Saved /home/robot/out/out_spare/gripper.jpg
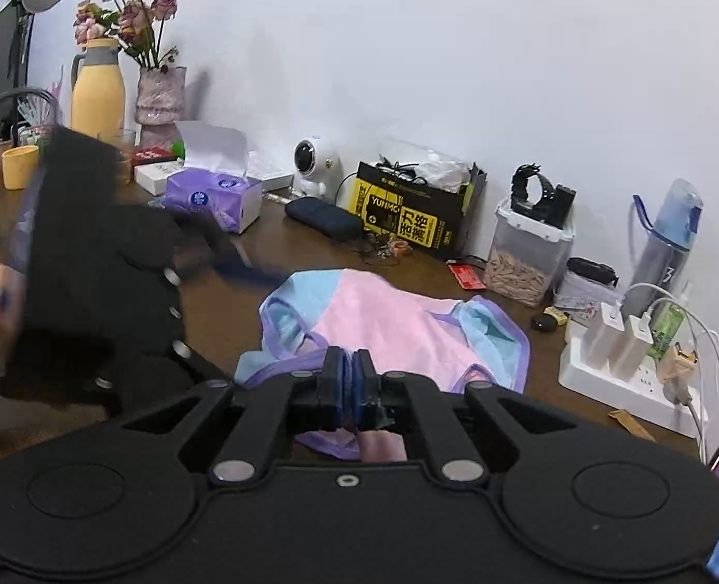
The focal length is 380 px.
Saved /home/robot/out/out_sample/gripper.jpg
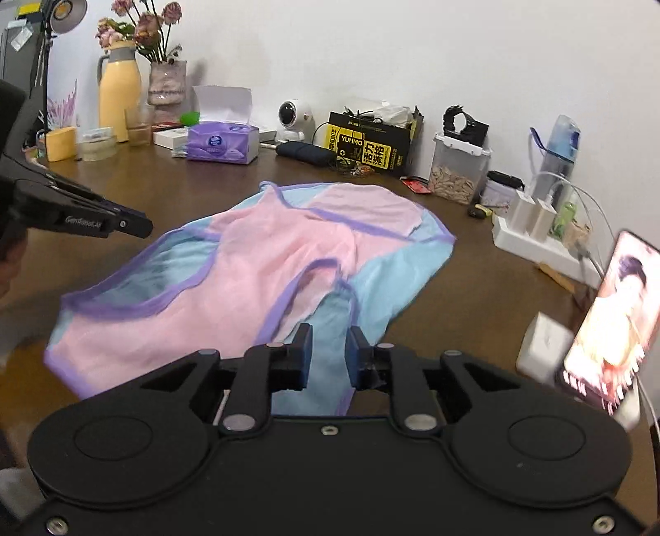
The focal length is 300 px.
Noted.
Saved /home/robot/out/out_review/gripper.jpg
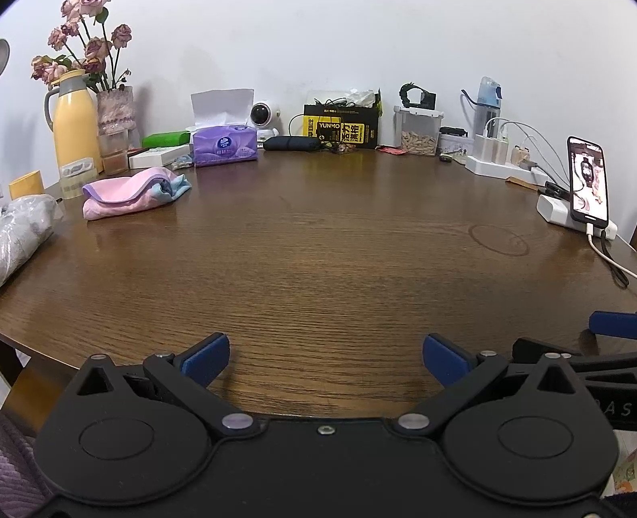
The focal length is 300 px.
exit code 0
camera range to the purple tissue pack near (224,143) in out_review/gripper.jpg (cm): 55
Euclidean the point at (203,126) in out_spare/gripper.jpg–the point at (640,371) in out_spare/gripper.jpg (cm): 67
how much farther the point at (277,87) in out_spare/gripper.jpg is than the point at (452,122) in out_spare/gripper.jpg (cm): 15
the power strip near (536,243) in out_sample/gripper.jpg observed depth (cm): 40
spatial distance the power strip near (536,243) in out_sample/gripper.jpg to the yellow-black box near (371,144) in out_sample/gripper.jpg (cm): 39
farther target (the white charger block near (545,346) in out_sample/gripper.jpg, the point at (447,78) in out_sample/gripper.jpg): point at (447,78) in out_sample/gripper.jpg
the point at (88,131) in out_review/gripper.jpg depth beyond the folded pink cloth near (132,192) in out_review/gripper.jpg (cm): 19
